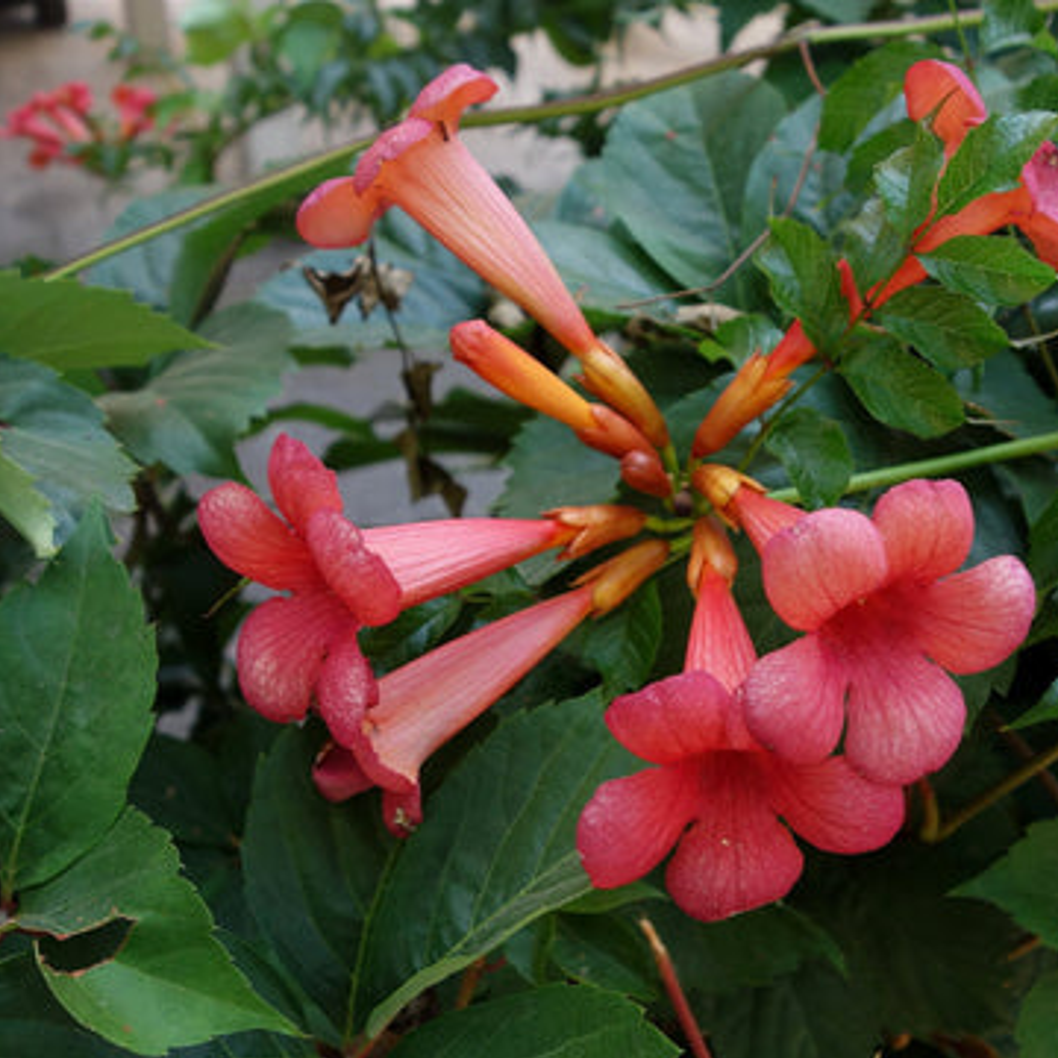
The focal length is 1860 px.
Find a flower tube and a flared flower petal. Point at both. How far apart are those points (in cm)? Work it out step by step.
Flower tube: pixel (721, 777), depth ≈ 27.0 cm
Flared flower petal: pixel (733, 844), depth ≈ 26.6 cm
Gap in the image plane ≈ 0.9 cm
Depth gap = 27.0 - 26.6 = 0.4 cm
Straight-line distance = √(gap in the image plane² + depth gap²) = √(0.9² + 0.4²) = 1.0 cm
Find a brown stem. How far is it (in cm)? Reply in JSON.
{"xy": [1033, 768], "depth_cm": 34.1}
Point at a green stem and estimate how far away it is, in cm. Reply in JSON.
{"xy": [1012, 451], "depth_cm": 31.2}
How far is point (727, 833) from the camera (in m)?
0.266
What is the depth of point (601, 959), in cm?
30.9
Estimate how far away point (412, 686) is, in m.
0.288
